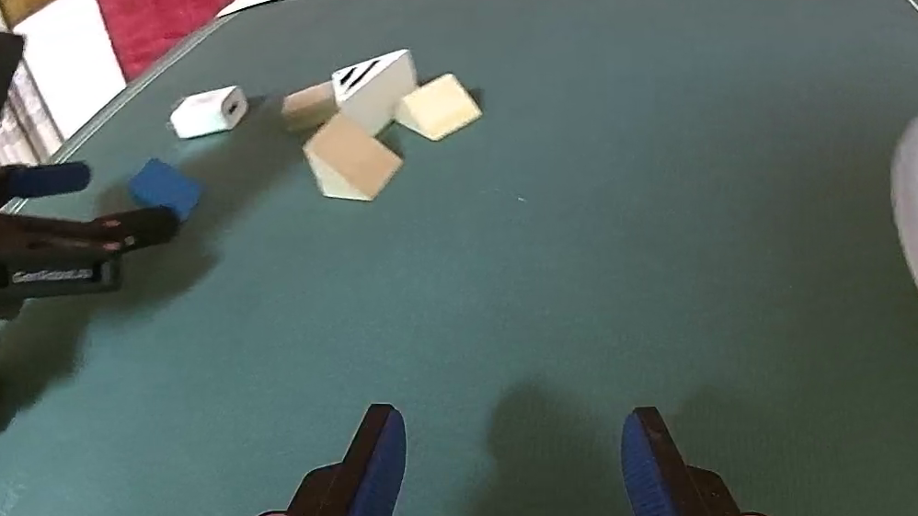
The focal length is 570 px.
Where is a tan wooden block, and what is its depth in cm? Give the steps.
Position in the image: (351, 164)
Edges: (322, 193), (369, 134)
Apparent span = sqrt((369 - 322)^2 + (193 - 134)^2) = 75 px
Physical span: about 3.5 cm
Depth = focal length * physical span / apparent span = 570 * 3.5 / 75 = 26.6 cm
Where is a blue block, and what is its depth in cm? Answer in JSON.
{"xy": [157, 185], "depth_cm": 25.9}
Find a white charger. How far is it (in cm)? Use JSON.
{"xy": [213, 110], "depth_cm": 31.6}
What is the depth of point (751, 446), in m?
0.140
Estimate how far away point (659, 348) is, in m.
0.169
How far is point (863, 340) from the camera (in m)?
0.155
